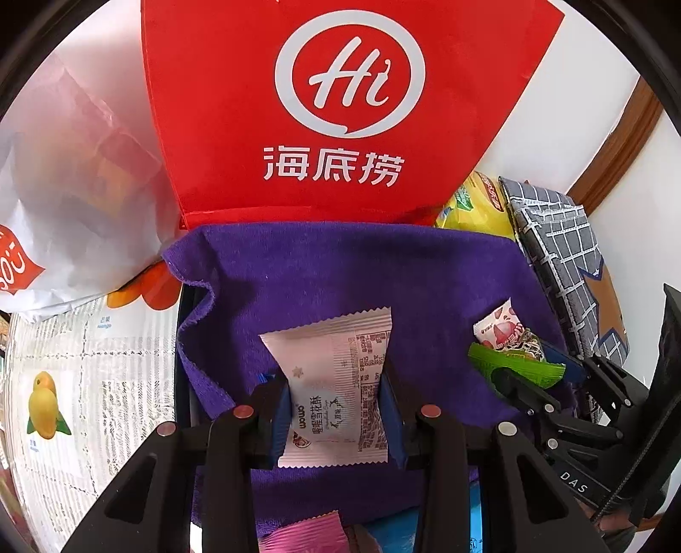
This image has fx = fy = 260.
Based on this photo, what's the distance between point (x=273, y=274) and point (x=213, y=155) in centimetres? -> 10.4 centimetres
Determine whether point (x=485, y=342) is positioned farther from the camera than point (x=193, y=271). -> yep
Let me know the depth of point (x=273, y=274). I need it in centimetres. -> 20.4 centimetres
How far is point (x=269, y=313) from where the picture was taken in centimetres? -> 19.1 centimetres
What's the distance from my viewpoint to point (x=189, y=239) in centimetres? -> 16.5 centimetres
What's the range from the camera to point (x=213, y=155) in centimetres? -> 13.2 centimetres
How much distance separates the camera from point (x=353, y=311) in centimetres? -> 20.4 centimetres
What is the true 3D distance from point (x=193, y=271) to point (x=353, y=311) in centimetres? -> 12.3 centimetres
